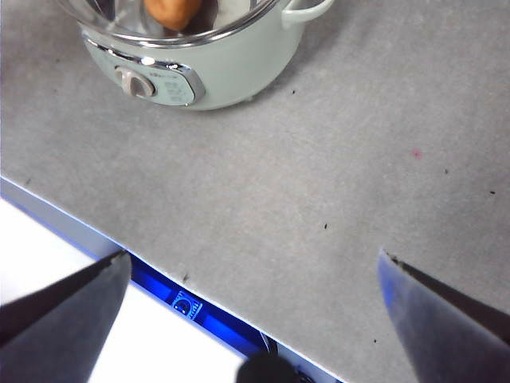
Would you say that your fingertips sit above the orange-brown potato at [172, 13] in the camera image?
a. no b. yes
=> a
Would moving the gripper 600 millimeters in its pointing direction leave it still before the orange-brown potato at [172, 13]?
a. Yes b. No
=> b
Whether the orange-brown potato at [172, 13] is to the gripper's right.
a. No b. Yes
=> a
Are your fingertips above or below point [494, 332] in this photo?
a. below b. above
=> b
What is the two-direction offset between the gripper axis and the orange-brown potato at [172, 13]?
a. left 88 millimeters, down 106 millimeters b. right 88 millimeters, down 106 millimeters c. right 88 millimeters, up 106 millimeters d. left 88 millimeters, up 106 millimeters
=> d
